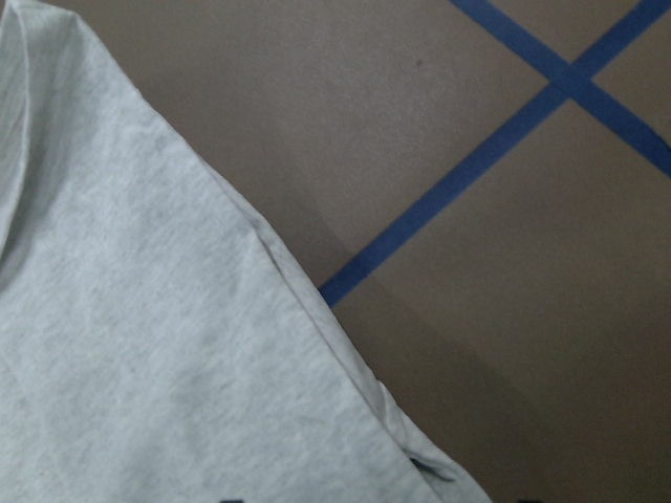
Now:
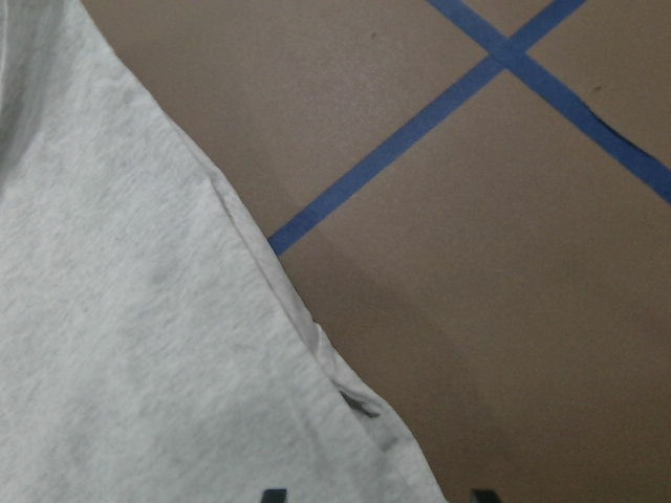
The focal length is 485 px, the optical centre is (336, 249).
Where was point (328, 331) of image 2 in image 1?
[392, 388]
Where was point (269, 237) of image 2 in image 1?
[320, 287]
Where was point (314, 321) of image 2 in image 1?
[377, 380]
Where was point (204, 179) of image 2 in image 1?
[250, 232]
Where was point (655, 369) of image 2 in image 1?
out of view
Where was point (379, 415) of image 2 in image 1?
[454, 481]
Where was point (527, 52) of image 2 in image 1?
[593, 80]
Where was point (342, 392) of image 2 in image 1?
[414, 460]
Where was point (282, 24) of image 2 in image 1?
[317, 51]
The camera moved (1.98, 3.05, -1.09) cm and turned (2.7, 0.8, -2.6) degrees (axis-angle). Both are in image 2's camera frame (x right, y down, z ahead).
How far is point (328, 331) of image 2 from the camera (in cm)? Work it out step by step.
Match in image 1: (392, 388)
Lens distortion: small
Corrected for the turn = (392, 388) rotated by (-2.7, -0.8, 2.6) degrees = (379, 415)
Parallax in y = 415 - 331 = 84 px
Pixels from centre = 415 - 249 = 166 px
Depth = (focal length * move down - pixels from centre * move ahead) / parallax = (485 * 3.05 - 166 * (-1.09)) / 84 = (1479.25 - (-180.94)) / 84 = 1660.19 / 84 = 19.8 cm
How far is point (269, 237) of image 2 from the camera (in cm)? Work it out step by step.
Match in image 1: (320, 287)
Lens distortion: small
Corrected for the turn = (320, 287) rotated by (-2.7, -0.8, 2.6) degrees = (311, 309)
Parallax in y = 309 - 237 = 72 px
Pixels from centre = 309 - 249 = 60 px
Depth = (focal length * move down - pixels from centre * move ahead) / parallax = (485 * 3.05 - 60 * (-1.09)) / 72 = (1479.25 - (-65.4)) / 72 = 1544.65 / 72 = 21.5 cm
